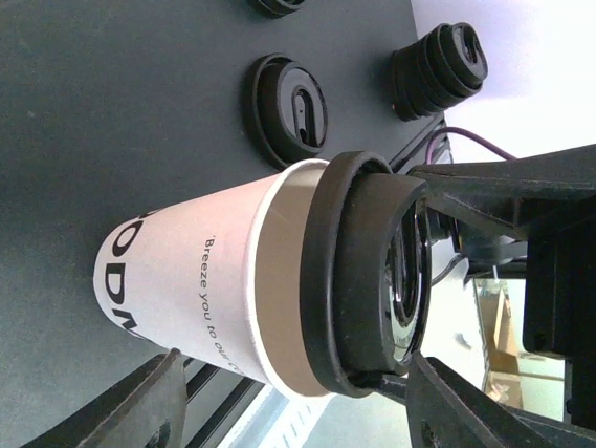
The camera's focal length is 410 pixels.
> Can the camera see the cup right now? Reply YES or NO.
YES
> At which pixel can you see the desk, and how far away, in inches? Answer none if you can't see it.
column 85, row 106, 7.6 inches
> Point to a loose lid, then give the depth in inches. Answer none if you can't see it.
column 291, row 108, 11.8 inches
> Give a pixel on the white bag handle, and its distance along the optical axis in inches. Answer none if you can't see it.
none
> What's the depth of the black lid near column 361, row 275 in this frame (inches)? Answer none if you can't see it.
about 4.6 inches
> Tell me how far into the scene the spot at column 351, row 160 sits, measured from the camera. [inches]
about 5.3 inches
